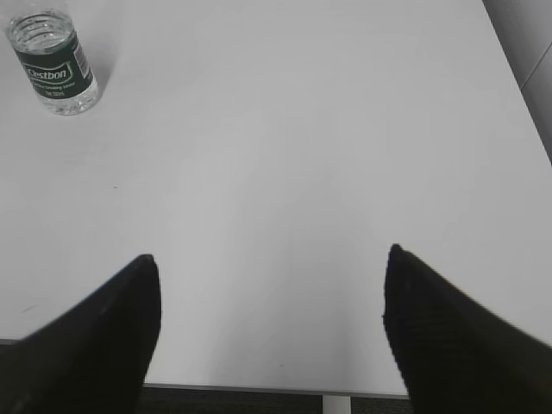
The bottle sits 0.358 m from the gripper's fingertips.
